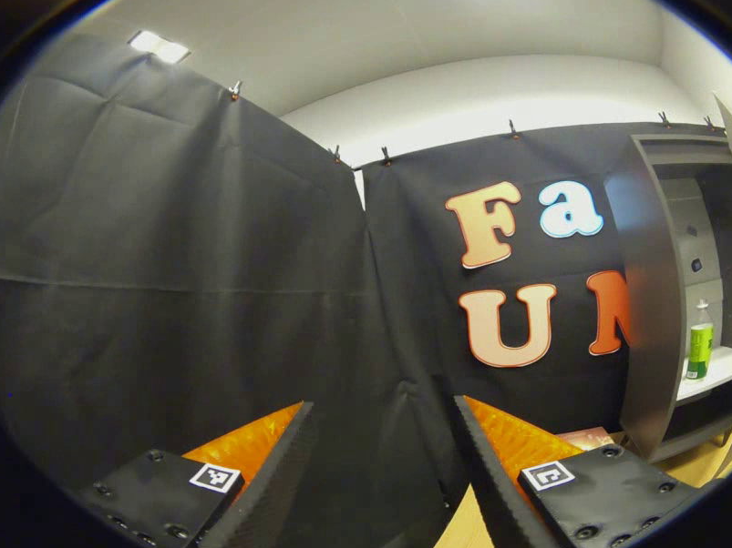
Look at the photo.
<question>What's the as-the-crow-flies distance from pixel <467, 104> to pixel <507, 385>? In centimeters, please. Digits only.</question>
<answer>169.0</answer>
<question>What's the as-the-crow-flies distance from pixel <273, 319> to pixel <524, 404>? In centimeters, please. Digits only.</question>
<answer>92.4</answer>
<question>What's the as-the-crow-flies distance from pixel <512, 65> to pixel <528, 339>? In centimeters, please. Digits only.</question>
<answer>190.5</answer>
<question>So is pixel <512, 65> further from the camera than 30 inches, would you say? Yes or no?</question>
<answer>Yes</answer>
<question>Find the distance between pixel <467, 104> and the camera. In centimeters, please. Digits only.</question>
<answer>138.3</answer>
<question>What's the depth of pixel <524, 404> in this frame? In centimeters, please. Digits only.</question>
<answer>85.8</answer>
